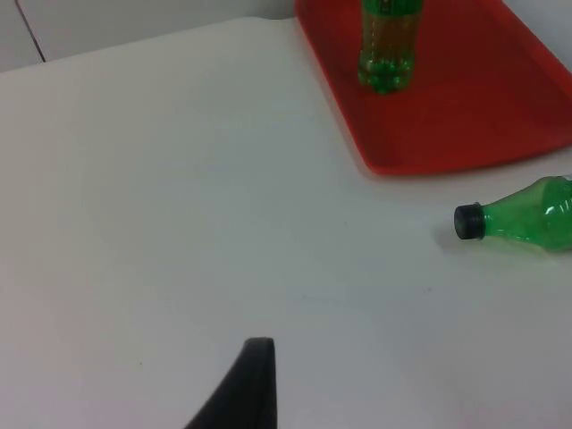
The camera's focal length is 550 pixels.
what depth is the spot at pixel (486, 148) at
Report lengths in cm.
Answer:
55.5 cm
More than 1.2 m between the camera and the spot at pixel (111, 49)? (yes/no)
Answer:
no
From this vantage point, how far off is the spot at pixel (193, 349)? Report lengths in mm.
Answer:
435 mm
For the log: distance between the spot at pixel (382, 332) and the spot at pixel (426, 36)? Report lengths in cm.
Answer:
41.9 cm
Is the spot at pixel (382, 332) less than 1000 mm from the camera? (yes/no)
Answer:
yes
